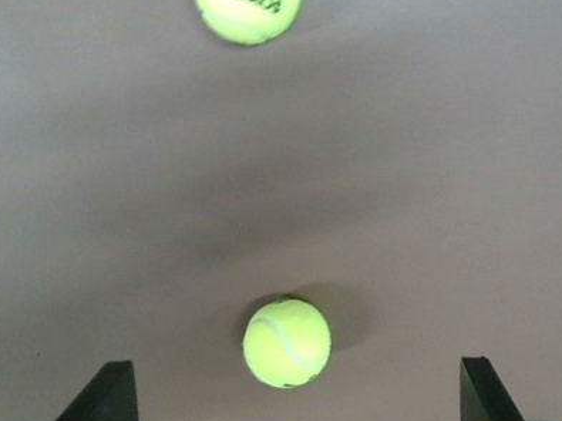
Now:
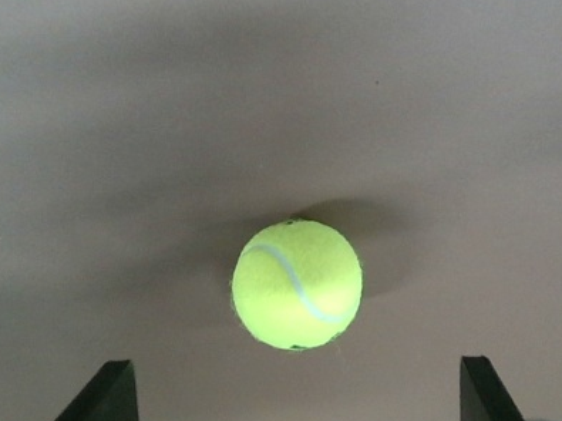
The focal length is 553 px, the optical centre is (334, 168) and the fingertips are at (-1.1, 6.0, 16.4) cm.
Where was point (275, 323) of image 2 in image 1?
[271, 370]
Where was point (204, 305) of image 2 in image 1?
[224, 360]
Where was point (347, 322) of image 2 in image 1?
[321, 367]
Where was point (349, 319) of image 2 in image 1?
[322, 365]
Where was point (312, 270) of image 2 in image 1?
[295, 333]
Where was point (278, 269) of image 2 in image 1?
[272, 334]
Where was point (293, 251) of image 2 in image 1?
[282, 321]
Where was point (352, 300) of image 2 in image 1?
[323, 352]
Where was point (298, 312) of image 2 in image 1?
[286, 361]
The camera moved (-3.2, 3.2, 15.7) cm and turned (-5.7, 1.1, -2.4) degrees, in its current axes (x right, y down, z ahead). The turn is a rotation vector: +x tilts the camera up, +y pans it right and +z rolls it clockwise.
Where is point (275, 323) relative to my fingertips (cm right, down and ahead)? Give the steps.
Same point in image 1: (271, 370)
Lens distortion: small
With the camera's turn undone = (271, 370) rotated by (5.7, -1.1, 2.4) degrees = (255, 307)
Shift in x = 255 - 275 = -20 px
Pixels from centre = 255 - 334 = -79 px
Depth = (focal length × move right - pixels from centre × move ahead) / shift = (553 × (-3.2) - (-79) × 15.7) / (-20) = (-1769.6 - (-1240.3)) / (-20) = -529.3 / (-20) = 26.5 cm
Right of the camera = (x - centre x) × depth / focal length = (275 - 334) × 26.5 / 553 = -2.8 cm
Down from the camera = (y - centre y) × depth / focal length = (323 - 168) × 26.5 / 553 = 7.4 cm
From the fingertips = (right, down, depth) - fingertips = (-2.8, 7.4, 26.5) - (-1.1, 6.0, 16.4) = (-1.7, 1.4, 10.1) cm
Would the fingertips close on that exact spot? no
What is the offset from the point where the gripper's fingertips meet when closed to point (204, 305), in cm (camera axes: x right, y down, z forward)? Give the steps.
Same point in image 1: (224, 360)
Lens distortion: small
With the camera's turn undone = (224, 360) rotated by (5.7, -1.1, 2.4) degrees = (210, 296)
Shift in y = 296 - 305 = -9 px, too small to triangulate
Depth ≈ 33.4 cm
Right of the camera = (x - centre x) × depth / focal length = (204 - 334) × 33.4 / 553 = -7.9 cm
Down from the camera = (y - centre y) × depth / focal length = (305 - 168) × 33.4 / 553 = 8.3 cm
From the fingertips = (right, down, depth) - fingertips = (-7.9, 8.3, 33.4) - (-1.1, 6.0, 16.4) = (-6.8, 2.3, 17.0) cm
Would the fingertips close on that exact spot? no
